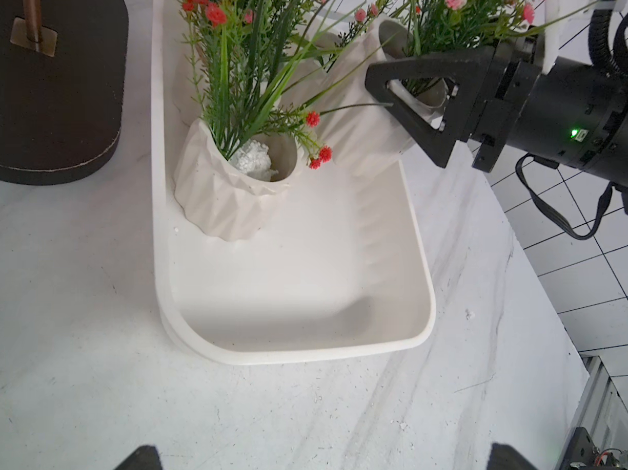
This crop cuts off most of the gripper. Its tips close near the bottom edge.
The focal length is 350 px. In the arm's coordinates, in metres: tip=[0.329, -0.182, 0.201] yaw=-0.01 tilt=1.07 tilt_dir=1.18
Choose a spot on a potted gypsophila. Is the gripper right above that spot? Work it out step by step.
Potted gypsophila: at (237, 64)
Going straight down, the gripper lands at: (163, 458)
Offset right in the image ≈ -0.024 m (measured in the arm's xy plane; from this camera angle, the point appears right of the landing spot)
Offset up in the image ≈ 0.209 m
Image right, in the arm's axes = (cos(yaw), sin(yaw)) = (cos(-0.01), sin(-0.01)) = (1.000, -0.010)
Image up, in the arm's axes = (-sin(yaw), cos(yaw)) = (0.010, 1.000)
Move = offset right × image right + offset up × image up = -0.024 × (1.000, -0.010) + 0.209 × (0.010, 1.000) = (-0.022, 0.209) m
Goal = tip + move = (0.329, -0.182) + (-0.022, 0.209) = (0.307, 0.027) m
Distance to move = √((-0.022)² + 0.209²) = 0.210 m
Lined up (within 0.02 m)? 0.210 ≥ 0.02, so no
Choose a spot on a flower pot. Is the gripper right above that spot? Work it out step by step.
Flower pot: at (226, 201)
Going straight down, the gripper lands at: (163, 458)
Offset right in the image ≈ 0.001 m
Offset up in the image ≈ 0.161 m
Image right, in the arm's axes = (cos(yaw), sin(yaw)) = (cos(-0.01), sin(-0.01)) = (1.000, -0.010)
Image up, in the arm's axes = (-sin(yaw), cos(yaw)) = (0.010, 1.000)
Move = offset right × image right + offset up × image up = 0.001 × (1.000, -0.010) + 0.161 × (0.010, 1.000) = (0.003, 0.161) m
Goal = tip + move = (0.329, -0.182) + (0.003, 0.161) = (0.332, -0.021) m
Distance to move = √(0.003² + 0.161²) = 0.161 m
Lined up (within 0.02 m)? 0.161 ≥ 0.02, so no
